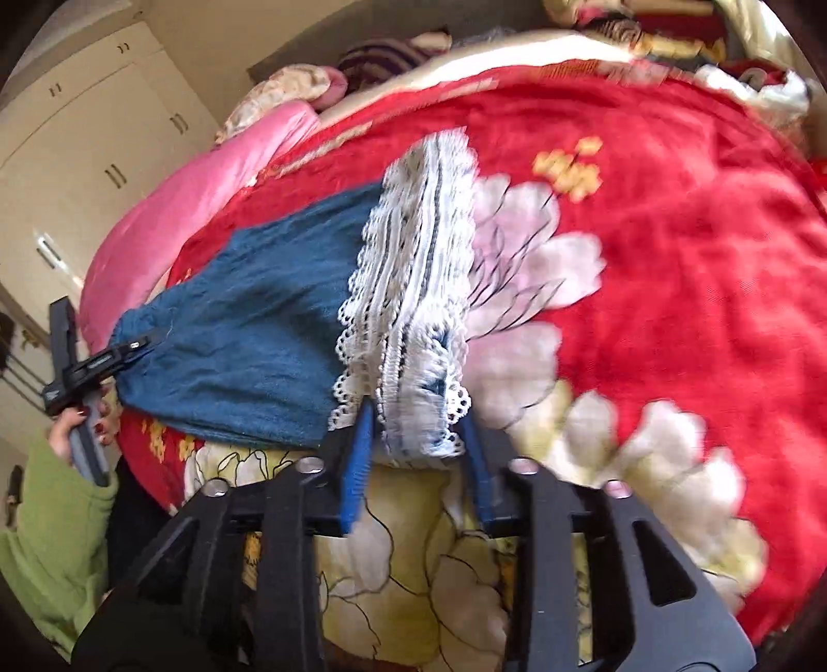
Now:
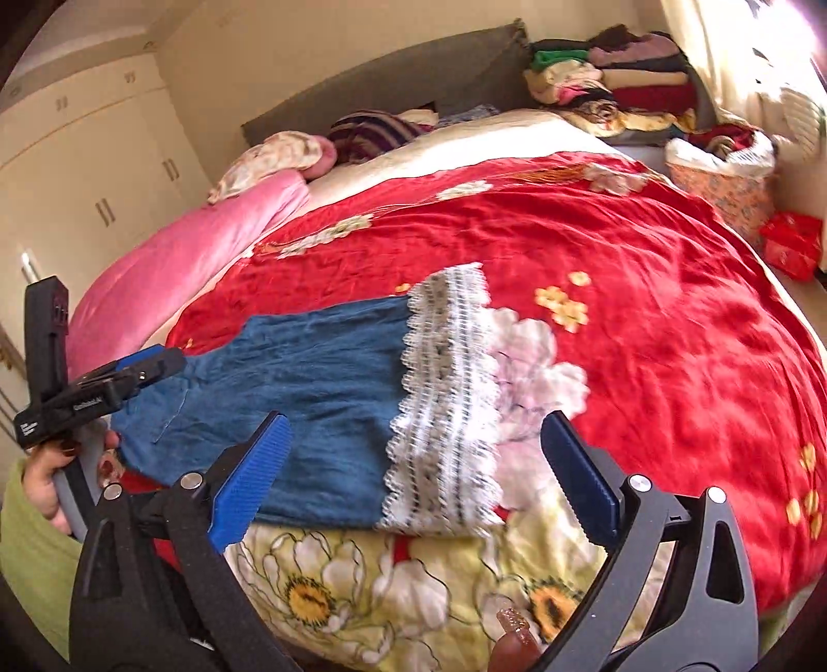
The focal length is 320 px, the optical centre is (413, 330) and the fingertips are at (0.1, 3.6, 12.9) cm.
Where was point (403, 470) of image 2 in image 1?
[356, 375]
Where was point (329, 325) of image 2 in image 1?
[305, 221]
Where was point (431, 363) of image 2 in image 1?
[394, 233]
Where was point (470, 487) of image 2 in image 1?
[412, 399]
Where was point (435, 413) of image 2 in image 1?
[388, 292]
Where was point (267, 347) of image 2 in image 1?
[247, 256]
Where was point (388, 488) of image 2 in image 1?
[336, 399]
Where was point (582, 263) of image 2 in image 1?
[593, 132]
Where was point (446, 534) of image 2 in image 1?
[391, 461]
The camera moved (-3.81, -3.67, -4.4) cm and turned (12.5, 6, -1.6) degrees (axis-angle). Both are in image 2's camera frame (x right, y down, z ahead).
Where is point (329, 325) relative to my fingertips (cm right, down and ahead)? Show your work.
In image 1: (305, 221)
Lens distortion: too large to triangulate
Depth ~ 30.7 cm
Right of the camera ~ -8.3 cm
Down from the camera ~ -0.4 cm
Offset = (right, down, depth) - fingertips = (-8.3, -0.4, 30.7) - (0.1, 3.6, 12.9) = (-8.4, -4.0, 17.8) cm
Between the fingers? no
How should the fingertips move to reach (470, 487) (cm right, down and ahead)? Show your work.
In image 1: (412, 399)
Lens distortion: noticeable, but triangulation still works here
Without the rotation = (412, 399) rotated by (-12.5, -6, 1.6) degrees = (374, 477)
Disparity in x = 374 - 470 = -96 px
Pixels from centre = 374 - 413 = -39 px
Depth = (focal length * move right - pixels from centre * move ahead) / disparity = (320 * (-3.81) - (-39) * (-4.4)) / (-96) = (-1219.2 - 171.6) / (-96) = -1390.8 / (-96) = 14.5 cm
Right of the camera ~ 2.9 cm
Down from the camera ~ 7.9 cm
Offset = (right, down, depth) - fingertips = (2.9, 7.9, 14.5) - (0.1, 3.6, 12.9) = (2.8, 4.3, 1.6) cm
Between the fingers? no
